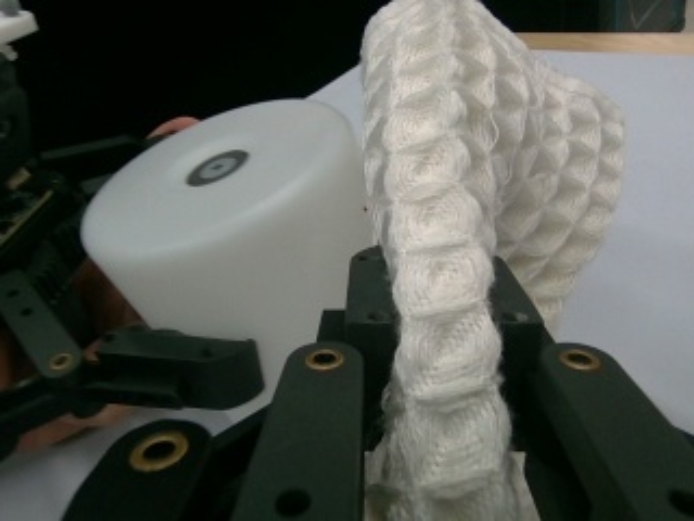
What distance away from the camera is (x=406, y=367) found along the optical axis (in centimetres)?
7.4

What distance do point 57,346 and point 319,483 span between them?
129 mm

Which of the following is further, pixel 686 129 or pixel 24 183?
pixel 686 129

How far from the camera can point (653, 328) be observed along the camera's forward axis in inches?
7.27

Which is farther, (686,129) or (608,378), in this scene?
(686,129)

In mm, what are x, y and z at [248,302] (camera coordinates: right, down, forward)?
(-30, 13, 148)

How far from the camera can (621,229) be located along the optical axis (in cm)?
23.0

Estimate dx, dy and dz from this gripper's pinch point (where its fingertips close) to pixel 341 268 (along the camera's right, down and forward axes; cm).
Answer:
(-1.9, -0.6, 4.1)

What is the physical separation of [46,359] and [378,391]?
0.380ft

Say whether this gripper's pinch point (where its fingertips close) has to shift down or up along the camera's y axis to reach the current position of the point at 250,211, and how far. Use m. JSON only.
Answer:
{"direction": "up", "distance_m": 0.022}

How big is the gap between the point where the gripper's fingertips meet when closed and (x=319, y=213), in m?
0.05

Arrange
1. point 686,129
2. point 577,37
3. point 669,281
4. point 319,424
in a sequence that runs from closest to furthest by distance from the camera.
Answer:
point 319,424, point 669,281, point 686,129, point 577,37

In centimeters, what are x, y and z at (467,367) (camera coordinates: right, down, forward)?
(1.8, 1.6, 7.0)

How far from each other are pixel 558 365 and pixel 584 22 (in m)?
1.54

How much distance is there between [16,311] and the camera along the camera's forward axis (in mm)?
156

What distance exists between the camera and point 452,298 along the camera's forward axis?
0.240 feet

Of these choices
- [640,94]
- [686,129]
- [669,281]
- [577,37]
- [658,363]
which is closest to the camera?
[658,363]

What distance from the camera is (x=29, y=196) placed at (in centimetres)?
18.5

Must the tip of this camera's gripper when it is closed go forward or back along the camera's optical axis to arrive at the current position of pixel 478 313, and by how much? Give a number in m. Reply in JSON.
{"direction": "back", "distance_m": 0.038}

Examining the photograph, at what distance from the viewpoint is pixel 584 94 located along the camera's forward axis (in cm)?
13.5

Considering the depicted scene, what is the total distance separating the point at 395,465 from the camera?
75mm

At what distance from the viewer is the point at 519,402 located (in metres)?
0.08

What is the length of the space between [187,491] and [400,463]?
34mm

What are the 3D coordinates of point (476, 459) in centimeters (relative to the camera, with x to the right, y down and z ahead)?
(1.9, 2.9, 6.8)

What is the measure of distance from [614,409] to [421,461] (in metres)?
0.03

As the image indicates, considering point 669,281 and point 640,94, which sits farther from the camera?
point 640,94
